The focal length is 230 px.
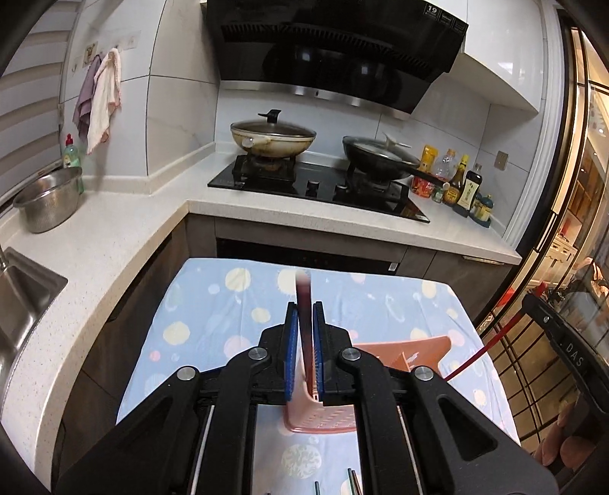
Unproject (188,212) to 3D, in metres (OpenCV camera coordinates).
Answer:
(-0.329, -0.098, 0.603)

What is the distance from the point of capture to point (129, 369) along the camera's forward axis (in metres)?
0.340

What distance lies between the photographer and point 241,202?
2.023 ft

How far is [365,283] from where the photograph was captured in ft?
1.615

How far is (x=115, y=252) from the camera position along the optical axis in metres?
0.357

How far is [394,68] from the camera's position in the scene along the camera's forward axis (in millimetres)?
690

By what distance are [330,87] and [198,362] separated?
3.445 feet

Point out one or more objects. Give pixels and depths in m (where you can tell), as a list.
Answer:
- dark maroon chopstick [302,300]
- desk [213,305]: 0.387 m

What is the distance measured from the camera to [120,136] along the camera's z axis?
0.469 metres

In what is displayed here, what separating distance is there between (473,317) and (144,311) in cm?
136.4

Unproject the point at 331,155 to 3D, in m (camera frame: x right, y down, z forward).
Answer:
(0.129, -0.450, 1.085)

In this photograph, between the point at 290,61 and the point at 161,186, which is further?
the point at 290,61

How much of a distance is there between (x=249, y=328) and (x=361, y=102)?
1002mm

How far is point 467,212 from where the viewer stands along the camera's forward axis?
0.910m

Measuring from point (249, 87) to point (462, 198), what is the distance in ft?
3.629

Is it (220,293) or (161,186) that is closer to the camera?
(220,293)

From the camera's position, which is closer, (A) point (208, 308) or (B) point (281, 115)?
(A) point (208, 308)

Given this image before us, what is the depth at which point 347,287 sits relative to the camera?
1.556 feet
